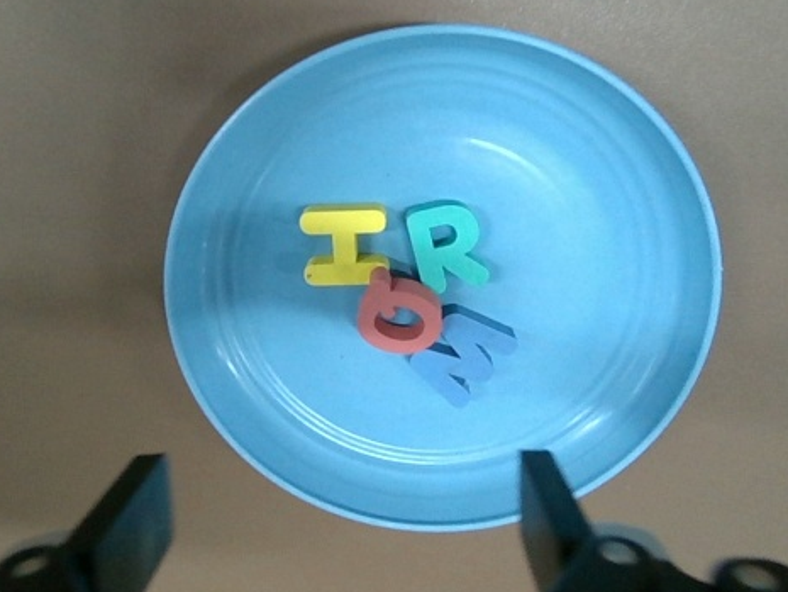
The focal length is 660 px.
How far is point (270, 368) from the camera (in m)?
0.262
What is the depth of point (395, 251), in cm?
24.9
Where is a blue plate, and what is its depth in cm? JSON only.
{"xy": [495, 121], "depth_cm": 23.2}
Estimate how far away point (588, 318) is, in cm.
25.5
